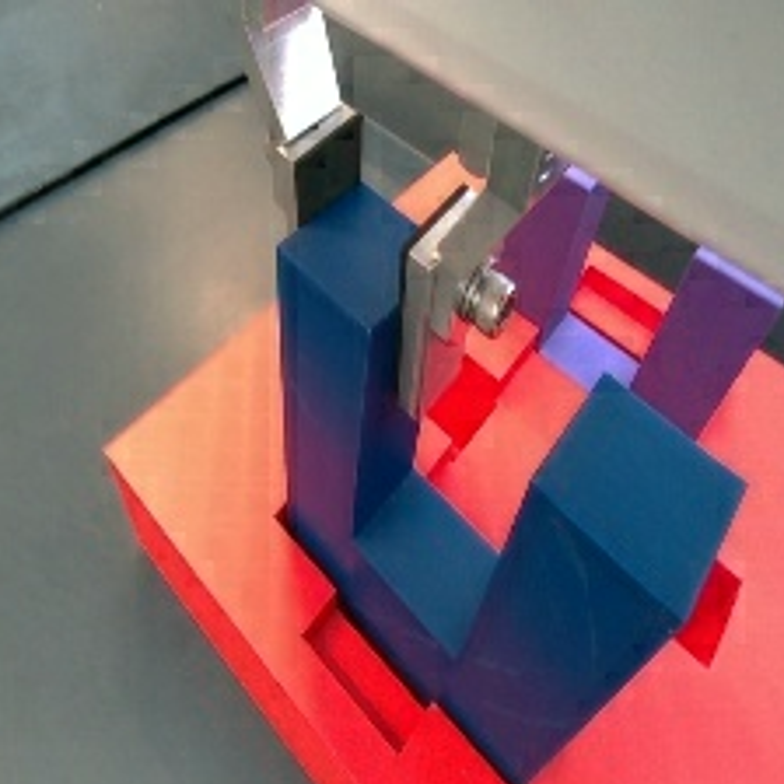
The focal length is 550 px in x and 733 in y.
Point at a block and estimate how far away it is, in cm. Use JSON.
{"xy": [621, 530], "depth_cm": 9.9}
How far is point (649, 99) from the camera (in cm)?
6.1
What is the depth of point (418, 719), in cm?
17.4
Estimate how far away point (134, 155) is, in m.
0.393
